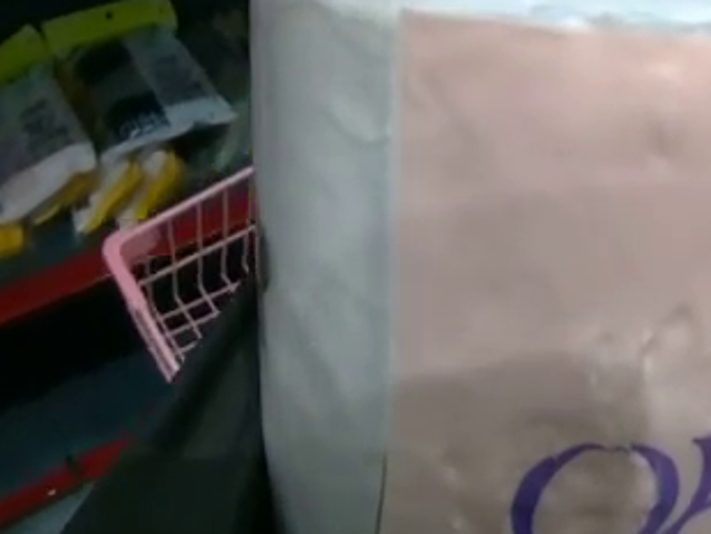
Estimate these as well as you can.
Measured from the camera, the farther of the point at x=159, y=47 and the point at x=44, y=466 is the point at x=44, y=466.
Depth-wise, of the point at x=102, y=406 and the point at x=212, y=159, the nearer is the point at x=212, y=159.
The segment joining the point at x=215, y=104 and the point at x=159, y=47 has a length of 10.8 cm.
